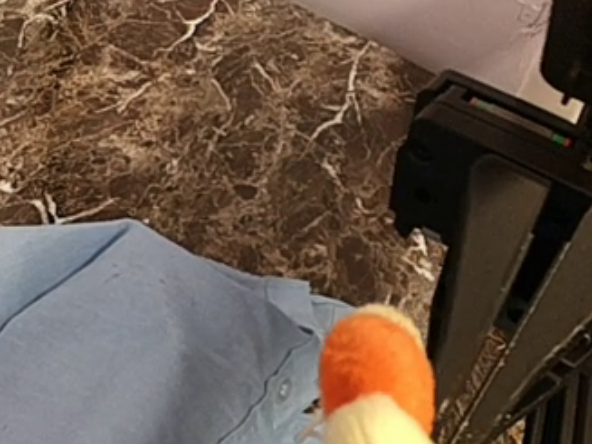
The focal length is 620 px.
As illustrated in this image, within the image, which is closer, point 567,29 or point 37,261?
point 567,29

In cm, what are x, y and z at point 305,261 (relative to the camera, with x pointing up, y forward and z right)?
(-2.7, 41.7, 0.6)

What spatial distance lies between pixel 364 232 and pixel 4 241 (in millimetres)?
263

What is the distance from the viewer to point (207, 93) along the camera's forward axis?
0.506 metres

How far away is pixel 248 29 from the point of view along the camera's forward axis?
59.0 cm

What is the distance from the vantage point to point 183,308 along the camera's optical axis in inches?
9.65

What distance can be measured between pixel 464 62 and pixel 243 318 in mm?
533

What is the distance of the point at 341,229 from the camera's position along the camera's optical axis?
447mm

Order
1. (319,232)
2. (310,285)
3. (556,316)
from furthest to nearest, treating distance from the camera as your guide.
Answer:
(319,232)
(310,285)
(556,316)

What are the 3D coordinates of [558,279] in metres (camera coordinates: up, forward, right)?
(-0.012, 0.128, 0.058)

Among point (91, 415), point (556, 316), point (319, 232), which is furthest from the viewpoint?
point (319, 232)

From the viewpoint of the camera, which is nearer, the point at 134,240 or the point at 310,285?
the point at 134,240

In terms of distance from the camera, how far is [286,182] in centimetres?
46.4

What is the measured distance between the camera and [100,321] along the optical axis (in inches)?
9.60

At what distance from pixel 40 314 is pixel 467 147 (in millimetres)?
189

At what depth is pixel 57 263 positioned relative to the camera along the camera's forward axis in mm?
271

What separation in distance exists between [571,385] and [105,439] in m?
0.346

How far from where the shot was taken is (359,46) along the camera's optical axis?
0.632 m

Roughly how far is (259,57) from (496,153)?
443 mm

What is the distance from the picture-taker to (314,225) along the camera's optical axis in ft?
1.448

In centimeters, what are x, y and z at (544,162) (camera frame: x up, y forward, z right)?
(1.5, 14.5, 6.1)

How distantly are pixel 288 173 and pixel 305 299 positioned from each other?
119 millimetres

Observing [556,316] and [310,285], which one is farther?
[310,285]
